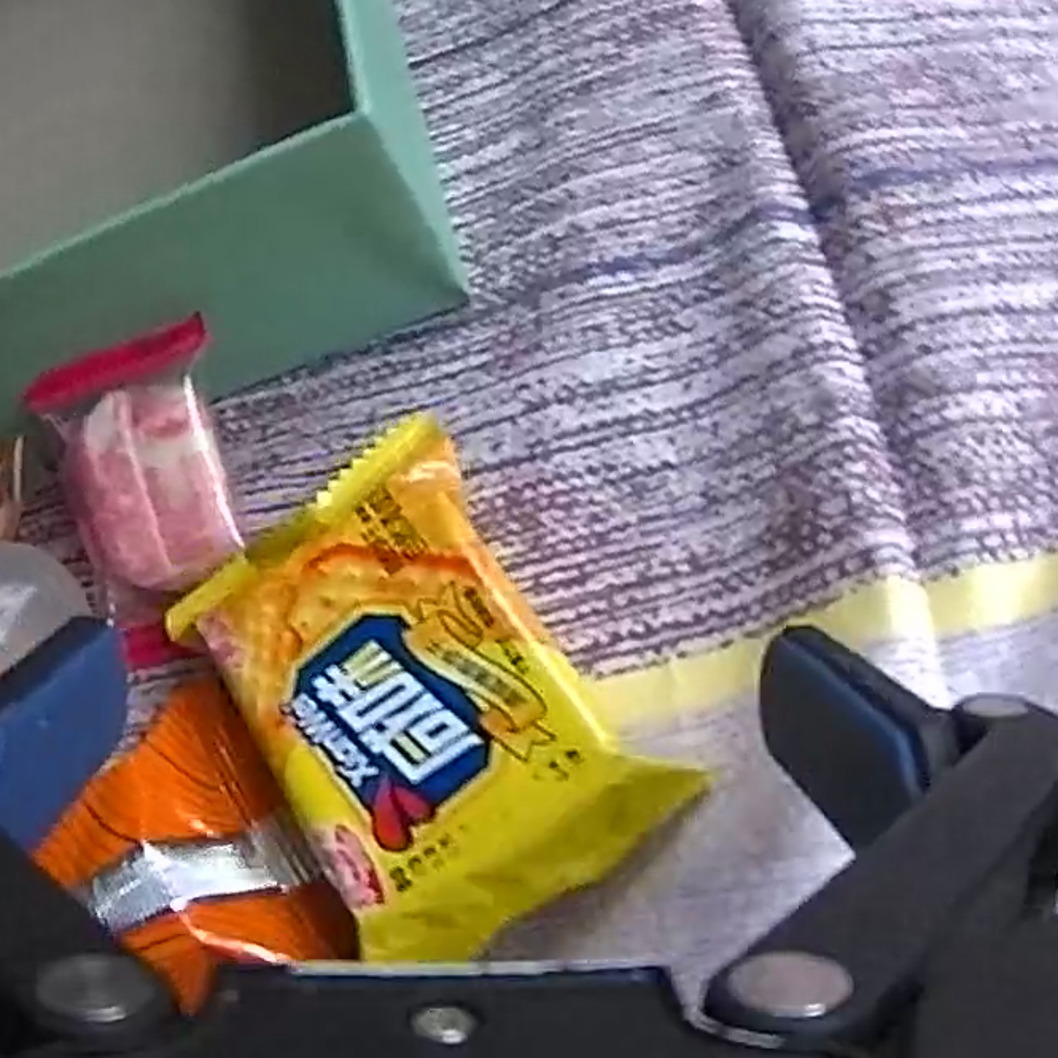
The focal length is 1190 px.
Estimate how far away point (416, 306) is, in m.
0.24
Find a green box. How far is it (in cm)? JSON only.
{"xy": [131, 97], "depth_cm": 33.1}
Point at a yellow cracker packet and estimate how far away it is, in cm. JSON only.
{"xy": [457, 780], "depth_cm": 17.0}
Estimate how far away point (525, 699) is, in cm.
17.5
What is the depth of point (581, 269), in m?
0.24
